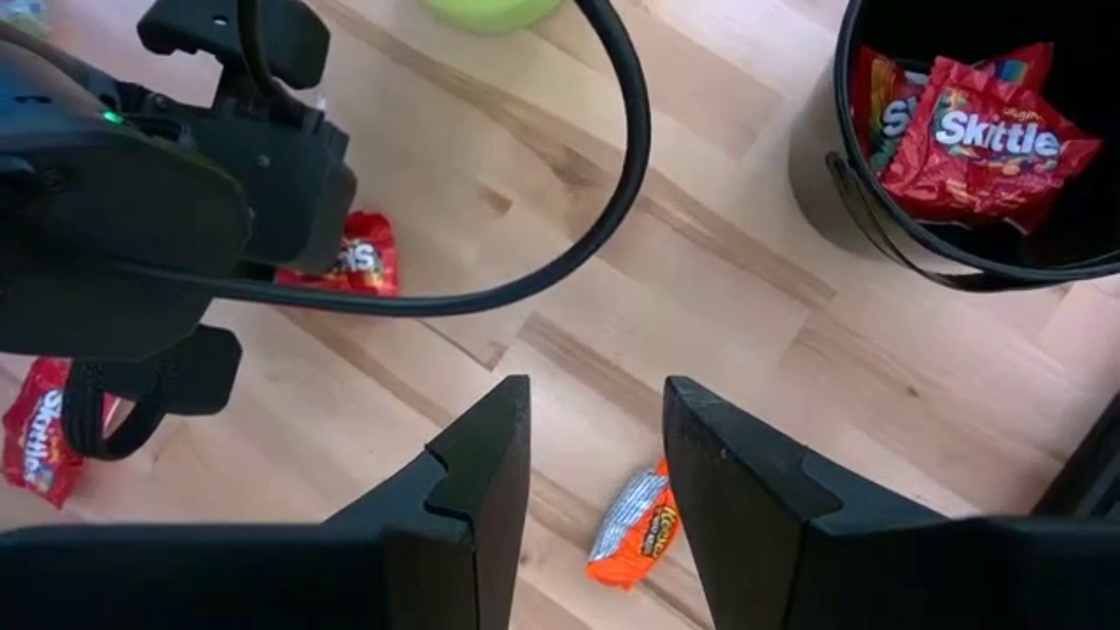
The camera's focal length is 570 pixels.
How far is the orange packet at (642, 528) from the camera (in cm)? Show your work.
Real size ≈ 3.7 cm
Edges: (610, 506), (667, 546)
Size in pixels = √((667 − 610)² + (546 − 506)²) = 70 px
Depth = focal length × real size ÷ size in pixels = 570 × 3.7 ÷ 70 = 30.1 cm
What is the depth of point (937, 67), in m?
0.250
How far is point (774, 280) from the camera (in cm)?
31.2
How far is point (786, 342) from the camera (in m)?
0.311
